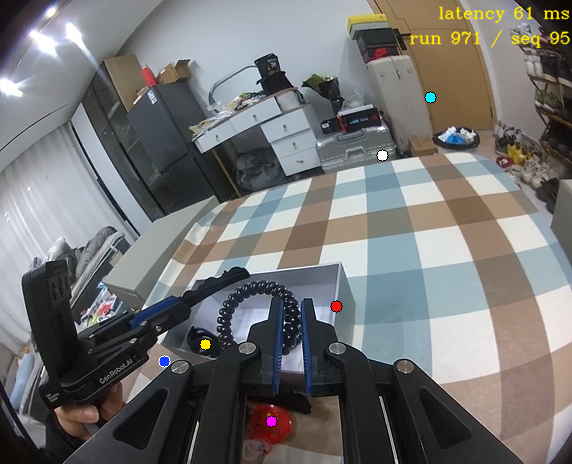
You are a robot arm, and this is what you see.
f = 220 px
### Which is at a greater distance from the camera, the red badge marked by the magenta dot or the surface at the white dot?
The surface at the white dot

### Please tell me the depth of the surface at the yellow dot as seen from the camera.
Around 19.9 cm

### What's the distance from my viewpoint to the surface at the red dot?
Around 15.2 cm

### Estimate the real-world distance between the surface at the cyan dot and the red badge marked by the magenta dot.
Around 216.0 cm

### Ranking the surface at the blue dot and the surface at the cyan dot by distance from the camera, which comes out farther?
The surface at the cyan dot

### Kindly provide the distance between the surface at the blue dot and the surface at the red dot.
Around 27.5 cm

